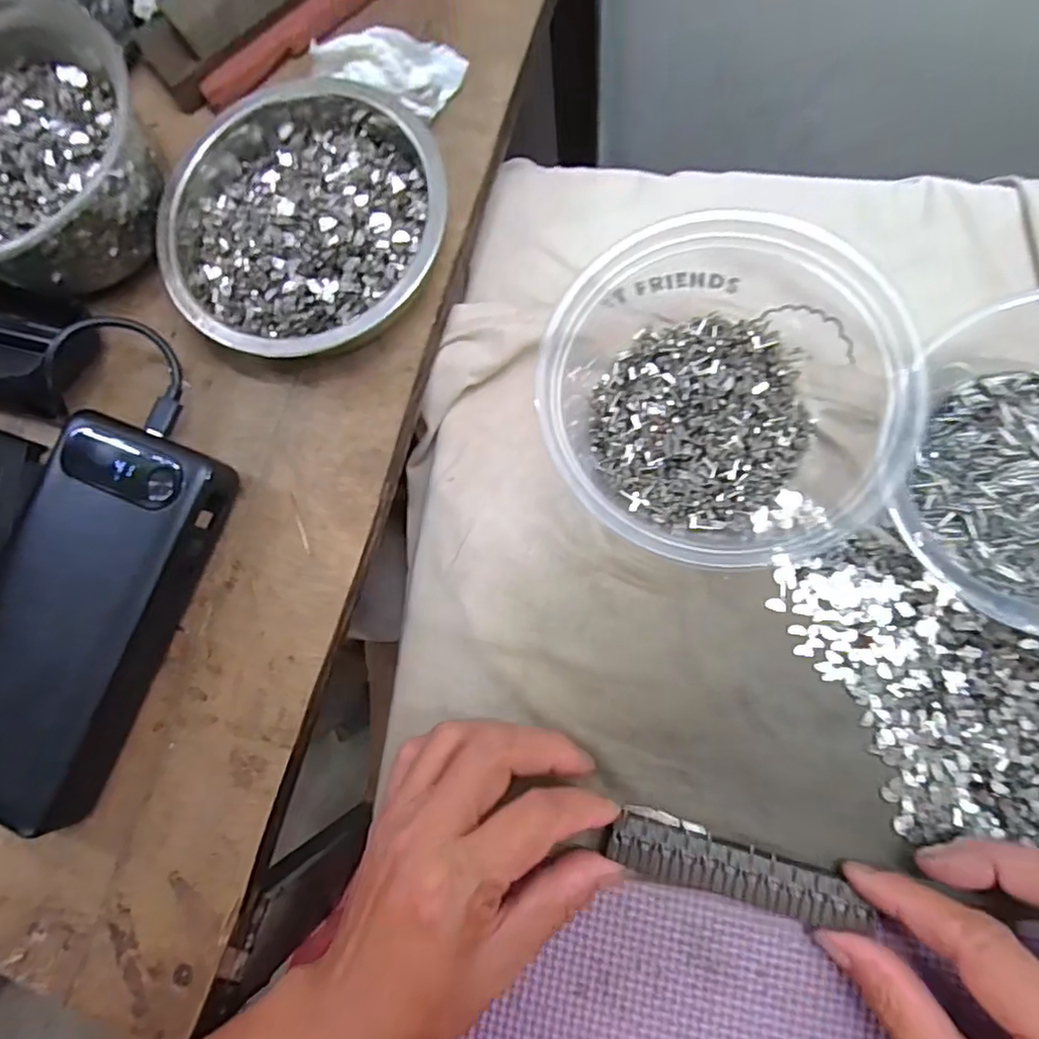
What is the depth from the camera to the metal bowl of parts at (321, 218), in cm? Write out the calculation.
Edges: (157, 218), (447, 218)
True span across the line of sight ≈ 12.4 cm
Apparent span = 447 - 157 = 290 px
Focal length ≈ 620 px
Distance = focal length * true span / apparent span = 620 * 12.4 / 290 = 26.5 cm
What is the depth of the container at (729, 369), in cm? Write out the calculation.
Edges: (534, 389), (926, 389)
True span across the line of sight ≈ 15.8 cm
Apparent span = 926 - 534 = 392 px
Distance = focal length * true span / apparent span = 620 * 15.8 / 392 = 25.0 cm
